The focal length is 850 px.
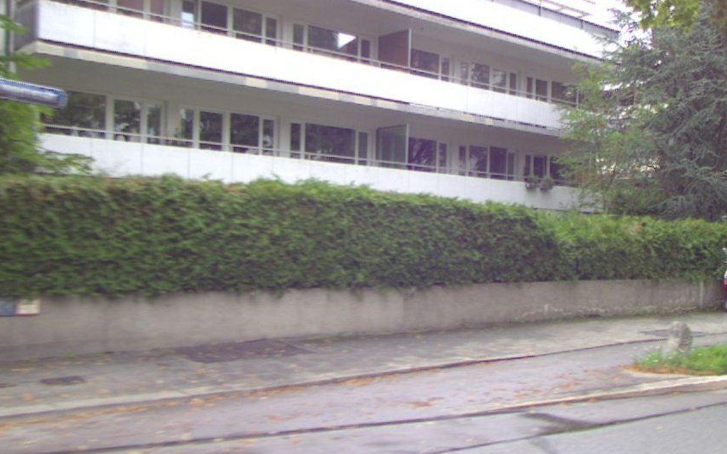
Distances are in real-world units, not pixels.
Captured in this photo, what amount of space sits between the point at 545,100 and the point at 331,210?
1844 centimetres

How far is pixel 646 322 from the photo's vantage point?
1575 cm

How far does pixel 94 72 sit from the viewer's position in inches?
805

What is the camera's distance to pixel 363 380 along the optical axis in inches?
373

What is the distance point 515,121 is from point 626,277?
11397 millimetres

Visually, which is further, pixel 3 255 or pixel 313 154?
pixel 313 154

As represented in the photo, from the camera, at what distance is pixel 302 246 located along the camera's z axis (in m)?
12.0

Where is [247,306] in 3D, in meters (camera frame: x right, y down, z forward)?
(-1.56, 1.03, 11.55)

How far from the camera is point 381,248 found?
42.3 feet

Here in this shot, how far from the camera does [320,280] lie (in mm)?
12260

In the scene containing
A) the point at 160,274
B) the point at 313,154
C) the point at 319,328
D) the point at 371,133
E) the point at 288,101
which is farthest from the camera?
the point at 313,154

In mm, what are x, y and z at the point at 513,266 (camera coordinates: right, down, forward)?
(2649, 678, 15068)

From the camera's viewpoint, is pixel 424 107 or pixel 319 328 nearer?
pixel 319 328

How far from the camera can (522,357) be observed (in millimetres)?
11216

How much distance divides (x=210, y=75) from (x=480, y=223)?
30.3ft

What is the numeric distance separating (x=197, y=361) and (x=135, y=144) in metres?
10.7

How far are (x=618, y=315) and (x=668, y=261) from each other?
9.33 feet

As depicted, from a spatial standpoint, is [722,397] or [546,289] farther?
[546,289]

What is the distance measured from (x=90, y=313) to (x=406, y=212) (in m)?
5.12

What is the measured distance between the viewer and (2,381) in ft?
27.7

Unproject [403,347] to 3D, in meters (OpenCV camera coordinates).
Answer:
(0.54, 1.57, 11.49)

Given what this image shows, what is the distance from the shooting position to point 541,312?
51.2 ft

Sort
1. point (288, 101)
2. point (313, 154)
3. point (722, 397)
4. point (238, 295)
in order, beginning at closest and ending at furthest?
point (722, 397) → point (238, 295) → point (288, 101) → point (313, 154)
